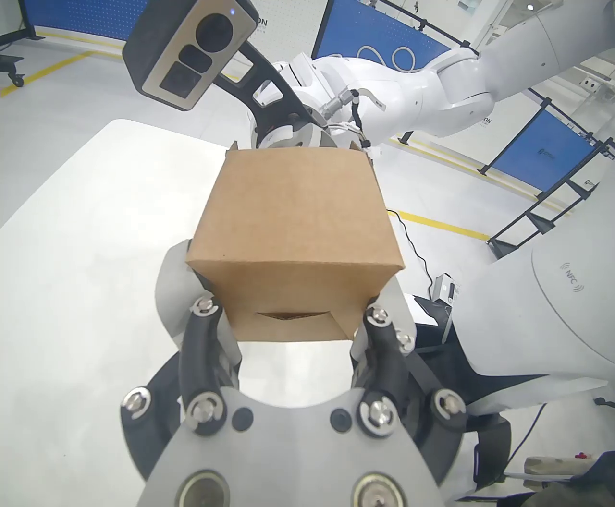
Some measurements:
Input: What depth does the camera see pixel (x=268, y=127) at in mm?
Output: 188
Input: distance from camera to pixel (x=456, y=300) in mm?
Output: 469
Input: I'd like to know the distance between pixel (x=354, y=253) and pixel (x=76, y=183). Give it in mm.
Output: 509
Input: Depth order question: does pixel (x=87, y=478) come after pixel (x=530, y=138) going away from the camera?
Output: No.
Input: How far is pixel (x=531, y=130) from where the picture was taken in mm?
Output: 2742
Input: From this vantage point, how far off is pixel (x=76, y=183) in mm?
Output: 375
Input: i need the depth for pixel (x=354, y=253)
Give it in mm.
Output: 85
